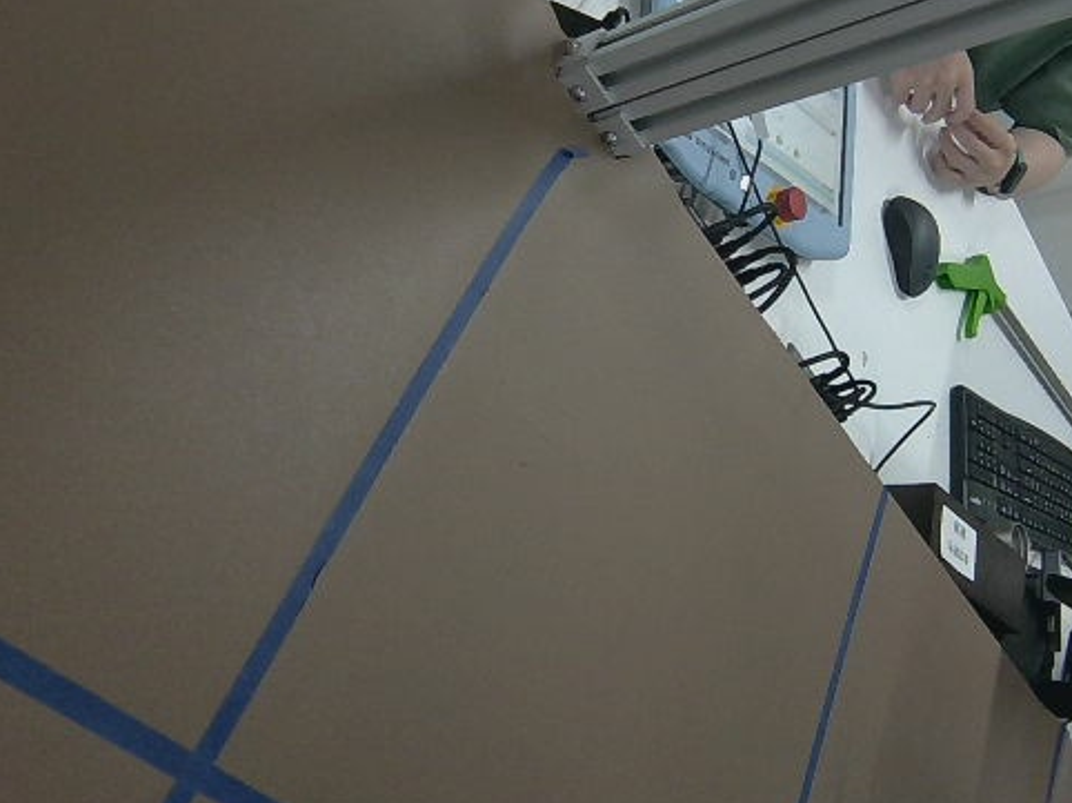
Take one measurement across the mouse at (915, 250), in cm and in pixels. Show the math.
Physical span: about 10.0 cm
Edge pixels: (903, 197), (924, 288)
Span in pixels = sqrt((924 - 903)^2 + (288 - 197)^2) = 93 px
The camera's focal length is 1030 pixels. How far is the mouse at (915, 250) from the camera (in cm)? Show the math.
Depth = focal length * physical span / span in pixels = 1030 * 10.0 / 93 = 110.8 cm
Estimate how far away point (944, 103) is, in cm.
113.8
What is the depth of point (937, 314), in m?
1.173
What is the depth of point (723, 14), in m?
0.497
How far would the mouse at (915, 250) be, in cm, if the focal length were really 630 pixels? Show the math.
Depth = focal length * physical span / span in pixels = 630 * 10.0 / 93 = 67.7 cm
